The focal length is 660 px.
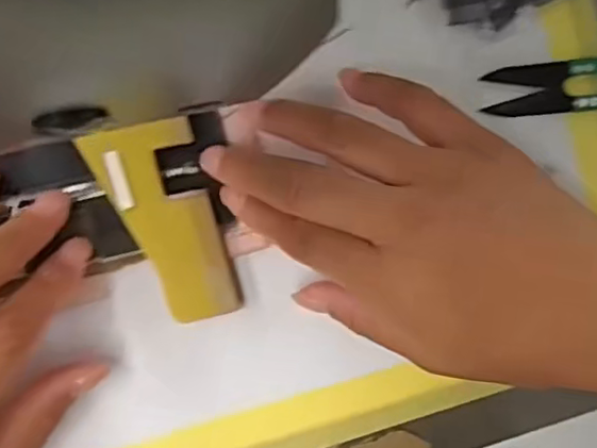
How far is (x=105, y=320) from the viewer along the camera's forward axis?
27.8cm

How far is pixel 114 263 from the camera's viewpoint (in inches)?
10.88

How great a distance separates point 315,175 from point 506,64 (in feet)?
0.346

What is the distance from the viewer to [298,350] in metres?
0.288

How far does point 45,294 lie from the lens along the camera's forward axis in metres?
0.255

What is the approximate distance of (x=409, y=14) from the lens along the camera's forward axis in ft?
0.924

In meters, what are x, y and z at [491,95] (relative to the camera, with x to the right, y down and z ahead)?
(0.082, -0.054, 0.274)

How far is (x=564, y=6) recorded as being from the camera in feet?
0.908

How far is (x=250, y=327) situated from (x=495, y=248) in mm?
114

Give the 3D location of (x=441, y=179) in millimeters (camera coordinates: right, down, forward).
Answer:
(48, -15, 218)

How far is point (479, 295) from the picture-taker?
0.702 feet

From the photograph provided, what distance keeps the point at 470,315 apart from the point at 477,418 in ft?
0.325

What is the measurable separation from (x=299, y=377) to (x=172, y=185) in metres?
0.095

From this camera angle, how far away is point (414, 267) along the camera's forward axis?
0.217m

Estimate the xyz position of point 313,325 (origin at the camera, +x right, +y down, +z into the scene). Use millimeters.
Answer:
(8, 44, 286)

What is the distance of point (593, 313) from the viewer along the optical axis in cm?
20.8
